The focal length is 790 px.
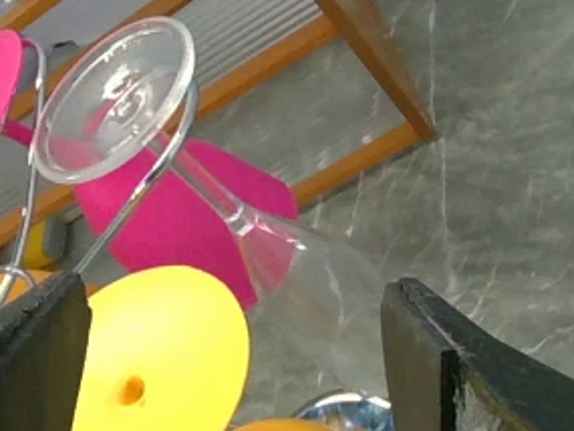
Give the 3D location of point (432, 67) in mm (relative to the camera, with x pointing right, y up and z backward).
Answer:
(120, 123, -660)

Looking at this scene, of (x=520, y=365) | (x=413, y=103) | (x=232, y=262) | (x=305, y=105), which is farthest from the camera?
(x=305, y=105)

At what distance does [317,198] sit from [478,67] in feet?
0.548

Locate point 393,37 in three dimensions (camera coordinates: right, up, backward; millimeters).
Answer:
(94, 158, -699)

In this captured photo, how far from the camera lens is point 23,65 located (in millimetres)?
319

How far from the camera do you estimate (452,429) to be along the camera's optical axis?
0.333 feet

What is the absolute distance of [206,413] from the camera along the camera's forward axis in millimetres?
202

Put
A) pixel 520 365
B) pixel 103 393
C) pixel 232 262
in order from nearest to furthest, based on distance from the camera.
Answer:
pixel 520 365 < pixel 103 393 < pixel 232 262

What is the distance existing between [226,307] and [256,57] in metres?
0.341

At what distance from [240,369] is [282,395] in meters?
0.399

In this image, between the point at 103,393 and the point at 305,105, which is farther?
the point at 305,105

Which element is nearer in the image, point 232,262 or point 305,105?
point 232,262

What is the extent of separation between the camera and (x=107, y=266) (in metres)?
0.756

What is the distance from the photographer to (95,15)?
2.941 ft

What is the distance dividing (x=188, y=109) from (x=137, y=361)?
79 millimetres

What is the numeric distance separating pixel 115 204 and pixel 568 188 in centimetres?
32.6

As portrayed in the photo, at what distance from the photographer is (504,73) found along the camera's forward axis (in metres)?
0.620

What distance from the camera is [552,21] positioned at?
618mm

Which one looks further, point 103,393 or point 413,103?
point 413,103

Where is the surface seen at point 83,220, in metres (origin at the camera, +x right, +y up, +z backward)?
(-0.207, -0.005, -0.800)

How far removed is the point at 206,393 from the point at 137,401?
0.024m

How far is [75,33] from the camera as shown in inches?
36.80

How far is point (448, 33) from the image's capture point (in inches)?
26.36
